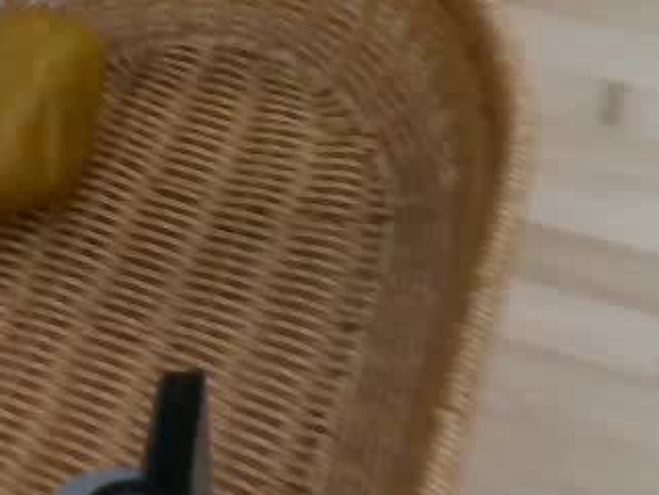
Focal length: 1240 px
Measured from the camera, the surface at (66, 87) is 45.0cm away.
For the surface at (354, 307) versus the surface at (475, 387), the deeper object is the surface at (354, 307).
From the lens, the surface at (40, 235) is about 47.5cm away.
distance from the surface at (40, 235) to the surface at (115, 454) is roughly 9.6cm
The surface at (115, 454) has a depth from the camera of 43.2cm.
